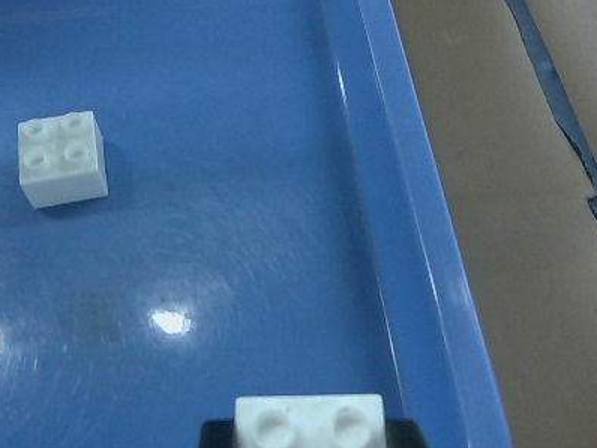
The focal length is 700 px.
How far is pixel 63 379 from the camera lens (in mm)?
252

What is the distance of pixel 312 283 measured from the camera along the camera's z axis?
274 mm

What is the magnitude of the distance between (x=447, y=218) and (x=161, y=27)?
0.586 feet

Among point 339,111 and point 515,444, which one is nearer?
point 515,444

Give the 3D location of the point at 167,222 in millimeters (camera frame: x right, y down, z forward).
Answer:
(-54, -1, 286)

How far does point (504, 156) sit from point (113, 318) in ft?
0.585

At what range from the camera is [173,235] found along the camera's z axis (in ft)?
0.929

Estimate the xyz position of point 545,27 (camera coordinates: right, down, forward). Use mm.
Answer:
(121, -96, 348)

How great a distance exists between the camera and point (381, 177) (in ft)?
0.938

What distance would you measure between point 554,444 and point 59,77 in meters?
0.261

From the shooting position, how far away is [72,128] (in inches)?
11.30

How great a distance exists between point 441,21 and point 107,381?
0.764 feet

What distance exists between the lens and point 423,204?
25.9 centimetres

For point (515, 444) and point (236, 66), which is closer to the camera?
point (515, 444)

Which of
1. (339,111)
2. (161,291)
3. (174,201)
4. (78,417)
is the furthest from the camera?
(339,111)

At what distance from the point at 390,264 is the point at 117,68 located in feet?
0.532

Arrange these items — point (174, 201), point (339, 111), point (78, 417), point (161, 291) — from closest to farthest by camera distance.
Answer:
point (78, 417) → point (161, 291) → point (174, 201) → point (339, 111)

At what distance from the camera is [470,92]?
12.84 inches

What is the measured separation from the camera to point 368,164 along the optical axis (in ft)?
0.977

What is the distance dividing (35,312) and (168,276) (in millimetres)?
53

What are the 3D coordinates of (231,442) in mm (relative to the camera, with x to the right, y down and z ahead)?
(-14, 46, 146)

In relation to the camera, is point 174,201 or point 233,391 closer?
point 233,391

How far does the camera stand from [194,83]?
326 mm
